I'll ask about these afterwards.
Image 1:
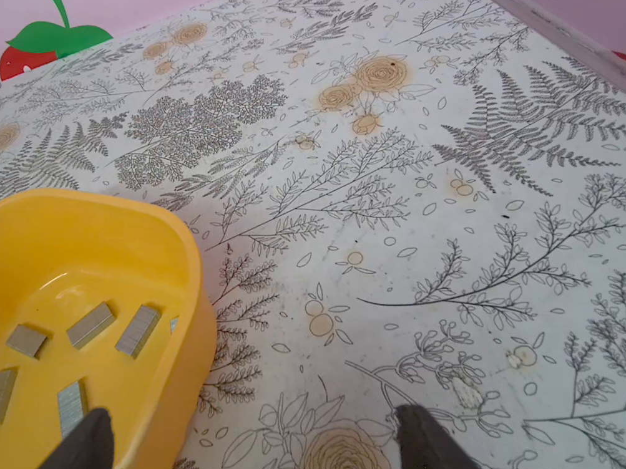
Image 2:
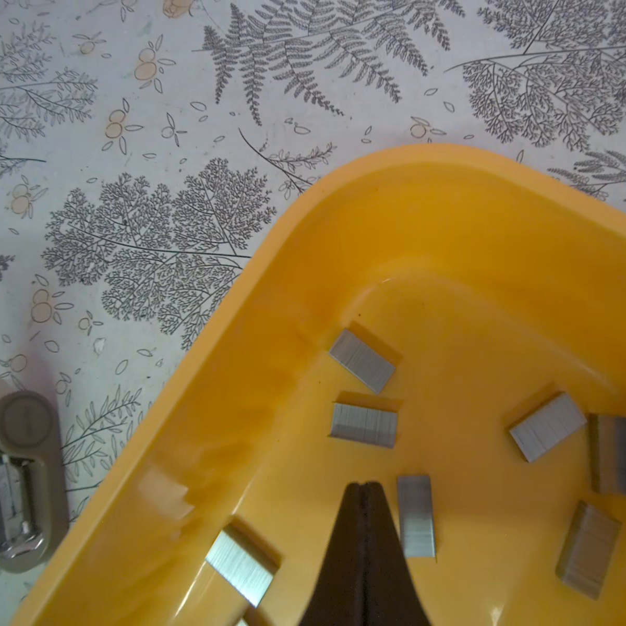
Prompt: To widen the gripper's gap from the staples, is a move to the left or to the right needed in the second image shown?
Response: left

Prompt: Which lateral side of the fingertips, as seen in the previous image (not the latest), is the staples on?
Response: left

